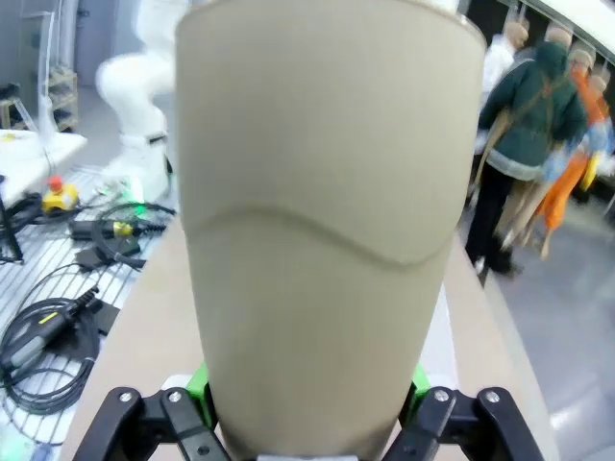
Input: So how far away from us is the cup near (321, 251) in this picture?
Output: 2.5 in
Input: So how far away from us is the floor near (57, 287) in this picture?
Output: 22.6 in
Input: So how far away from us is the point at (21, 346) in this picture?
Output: 16.2 in
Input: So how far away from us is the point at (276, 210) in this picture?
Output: 2.4 in
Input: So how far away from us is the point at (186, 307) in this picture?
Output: 17.9 in
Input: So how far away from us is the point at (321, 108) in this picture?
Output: 2.1 in
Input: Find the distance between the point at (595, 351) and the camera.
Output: 67.2 in
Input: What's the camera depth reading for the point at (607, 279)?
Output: 97.8 in
